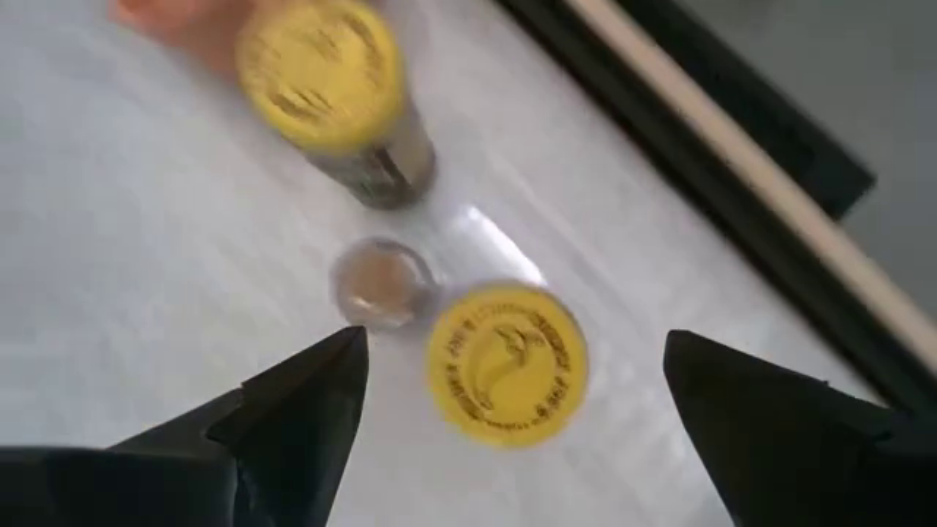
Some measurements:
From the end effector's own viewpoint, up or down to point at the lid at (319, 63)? Up
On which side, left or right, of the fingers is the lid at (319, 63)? Left
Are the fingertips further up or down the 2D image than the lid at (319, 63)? Down
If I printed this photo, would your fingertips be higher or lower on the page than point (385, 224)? Lower
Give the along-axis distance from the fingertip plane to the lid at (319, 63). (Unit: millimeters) About 57 millimetres
